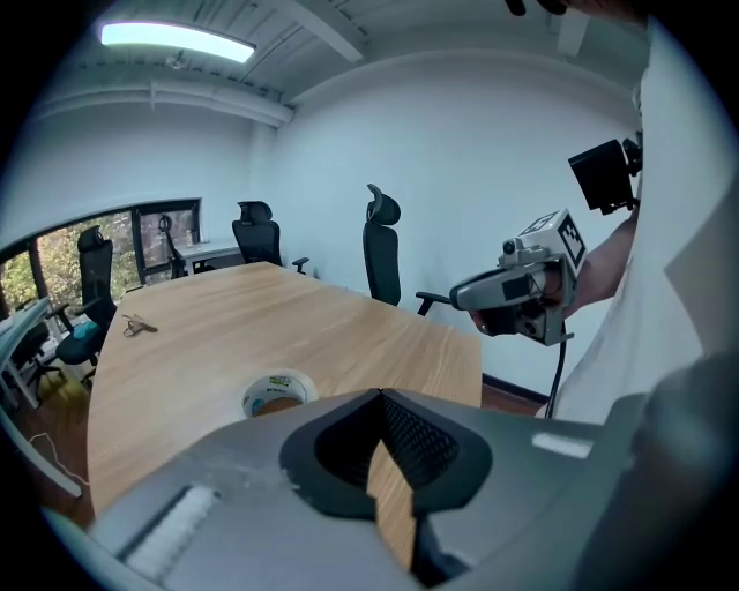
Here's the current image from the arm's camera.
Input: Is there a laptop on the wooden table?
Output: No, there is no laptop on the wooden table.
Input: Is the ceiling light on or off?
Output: The ceiling light is on.
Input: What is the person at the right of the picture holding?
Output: It is a grey hand-held gripper device with black-and-white square markers on it.
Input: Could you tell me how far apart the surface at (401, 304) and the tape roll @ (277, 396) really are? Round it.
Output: 50 in
